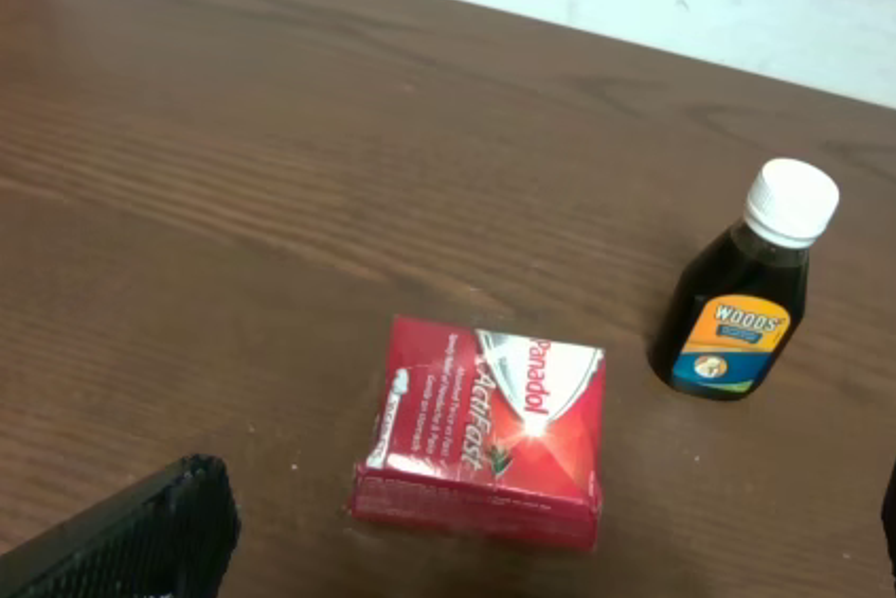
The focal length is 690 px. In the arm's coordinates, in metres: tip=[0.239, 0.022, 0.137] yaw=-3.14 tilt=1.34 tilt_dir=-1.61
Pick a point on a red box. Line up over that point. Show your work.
Red box: at (484, 461)
Going straight down, the gripper lands: below the picture
Offset right in the picture ≈ 0.004 m
Offset up in the picture ≈ 0.081 m
Picture right, in the arm's axes = (cos(yaw), sin(yaw)) = (cos(-3.14), sin(-3.14)) = (-1.000, -0.002)
Picture up, in the arm's axes = (-sin(yaw), cos(yaw)) = (0.002, -1.000)
Move = offset right · picture right + offset up · picture up = 0.004 · (-1.000, -0.002) + 0.081 · (0.002, -1.000) = (-0.004, -0.081) m
Goal = tip + move = (0.239, 0.022) + (-0.004, -0.081) = (0.235, -0.059) m
Distance to move = √((-0.004)² + (-0.081)²) = 0.081 m
Lined up to begin with (within 0.02 m)? 0.081 ≥ 0.02, so no
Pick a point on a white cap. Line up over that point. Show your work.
White cap: at (795, 191)
Going straight down, the gripper lands: below the picture
Offset right in the picture ≈ 0.101 m
Offset up in the picture ≈ 0.155 m
Picture right, in the arm's axes = (cos(yaw), sin(yaw)) = (cos(-3.14), sin(-3.14)) = (-1.000, -0.002)
Picture up, in the arm's axes = (-sin(yaw), cos(yaw)) = (0.002, -1.000)
Move = offset right · picture right + offset up · picture up = 0.101 · (-1.000, -0.002) + 0.155 · (0.002, -1.000) = (-0.101, -0.155) m
Goal = tip + move = (0.239, 0.022) + (-0.101, -0.155) = (0.138, -0.133) m
Distance to move = √((-0.101)² + (-0.155)²) = 0.185 m
Lined up to begin with (within 0.02 m)? 0.185 ≥ 0.02, so no
